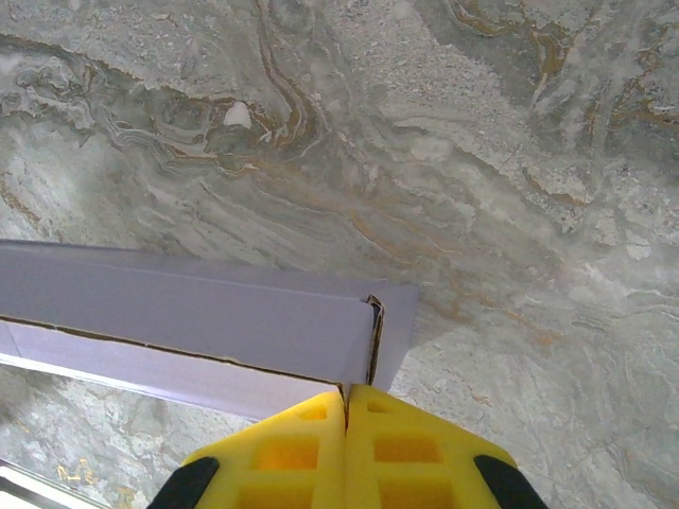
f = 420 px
Q: From this vantage point, how far off is the spot at column 116, row 44, in cm?
A: 31.5 cm
Q: From this vantage point, how far off is the spot at column 14, row 227, in cm?
A: 33.0 cm
Q: From this vantage point, how far off is the spot at column 167, row 406, in cm?
A: 28.7 cm
Q: From this vantage point, how far off is the spot at column 144, row 90, in cm?
A: 30.6 cm
Q: From this vantage point, how far off is the spot at column 206, row 53, in cm?
A: 29.5 cm
Q: From this vantage point, how far off is the spot at column 64, row 128, in cm?
A: 32.3 cm
